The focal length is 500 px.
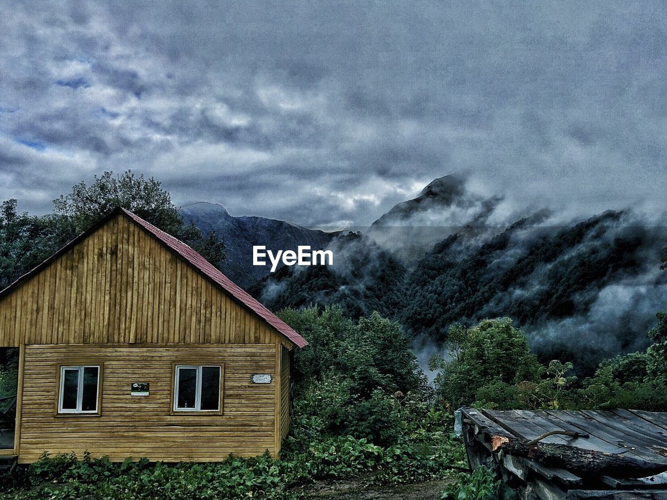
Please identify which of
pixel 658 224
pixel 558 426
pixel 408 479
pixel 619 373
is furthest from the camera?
pixel 658 224

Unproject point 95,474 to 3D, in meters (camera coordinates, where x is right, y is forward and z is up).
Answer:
(-5.90, 12.53, -5.58)

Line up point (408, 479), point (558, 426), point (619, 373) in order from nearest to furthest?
point (558, 426)
point (408, 479)
point (619, 373)

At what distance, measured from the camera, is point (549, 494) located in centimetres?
391

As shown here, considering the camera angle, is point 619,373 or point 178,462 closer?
point 178,462

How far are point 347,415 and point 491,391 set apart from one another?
416 centimetres

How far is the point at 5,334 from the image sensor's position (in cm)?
1350

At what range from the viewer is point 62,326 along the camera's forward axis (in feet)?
44.4

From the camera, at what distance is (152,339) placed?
13.4m

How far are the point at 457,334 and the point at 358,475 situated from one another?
45.6 feet

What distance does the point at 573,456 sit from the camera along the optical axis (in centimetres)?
370

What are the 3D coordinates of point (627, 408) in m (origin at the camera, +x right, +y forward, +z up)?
(4.19, 7.08, -2.26)

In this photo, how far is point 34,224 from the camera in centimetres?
3495

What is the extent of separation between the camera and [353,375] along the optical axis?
16365mm

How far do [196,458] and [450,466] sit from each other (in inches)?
256

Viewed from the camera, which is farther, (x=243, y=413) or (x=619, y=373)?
(x=619, y=373)

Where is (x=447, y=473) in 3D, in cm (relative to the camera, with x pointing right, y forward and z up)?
(277, 1212, -544)

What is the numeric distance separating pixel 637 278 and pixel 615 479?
6874 cm

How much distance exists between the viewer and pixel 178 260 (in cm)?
1374

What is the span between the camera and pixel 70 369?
530 inches

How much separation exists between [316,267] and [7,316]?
64.5m

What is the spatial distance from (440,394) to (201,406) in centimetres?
1163
